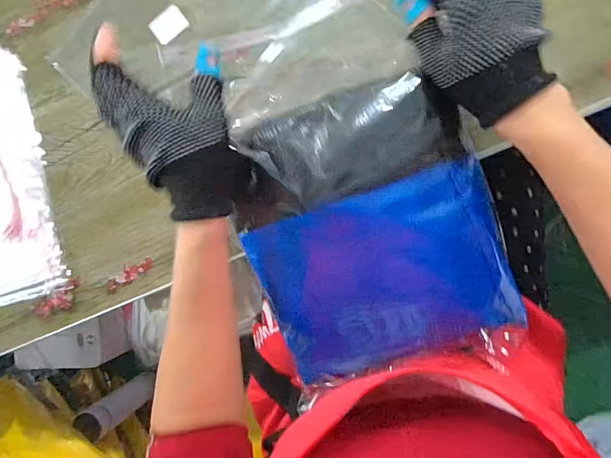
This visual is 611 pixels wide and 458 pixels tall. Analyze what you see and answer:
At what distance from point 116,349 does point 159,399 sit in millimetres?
616

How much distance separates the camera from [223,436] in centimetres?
32.8

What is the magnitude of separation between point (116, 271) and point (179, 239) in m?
0.206

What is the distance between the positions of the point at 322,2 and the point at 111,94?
0.255m

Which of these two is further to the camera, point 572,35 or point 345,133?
point 572,35

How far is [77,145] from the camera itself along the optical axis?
1.546 feet

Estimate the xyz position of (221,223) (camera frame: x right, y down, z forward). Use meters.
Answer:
(-0.068, -0.004, 0.316)

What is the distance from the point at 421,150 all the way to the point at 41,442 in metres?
0.810

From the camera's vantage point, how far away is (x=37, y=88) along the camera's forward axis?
0.480 metres

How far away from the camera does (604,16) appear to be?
38.7cm

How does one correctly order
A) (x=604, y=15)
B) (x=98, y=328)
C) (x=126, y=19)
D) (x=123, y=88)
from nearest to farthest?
(x=123, y=88) < (x=604, y=15) < (x=126, y=19) < (x=98, y=328)

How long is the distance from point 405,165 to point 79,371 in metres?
0.918

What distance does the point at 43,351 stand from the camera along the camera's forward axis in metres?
0.834

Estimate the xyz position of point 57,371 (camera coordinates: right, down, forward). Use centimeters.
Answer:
(-54.3, 31.1, 85.1)

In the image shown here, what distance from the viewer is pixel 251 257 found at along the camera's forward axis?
1.248ft

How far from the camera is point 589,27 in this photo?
1.279 ft

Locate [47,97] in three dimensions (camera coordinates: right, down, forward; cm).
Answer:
(-31.8, -16.2, 47.9)

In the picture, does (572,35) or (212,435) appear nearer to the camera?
(212,435)

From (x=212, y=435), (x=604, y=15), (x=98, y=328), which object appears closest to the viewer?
(x=212, y=435)

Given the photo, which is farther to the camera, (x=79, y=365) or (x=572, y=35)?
(x=79, y=365)

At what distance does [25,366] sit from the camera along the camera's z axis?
840mm

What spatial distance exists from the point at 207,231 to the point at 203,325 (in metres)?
0.076

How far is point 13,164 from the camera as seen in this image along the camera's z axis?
48.9 cm
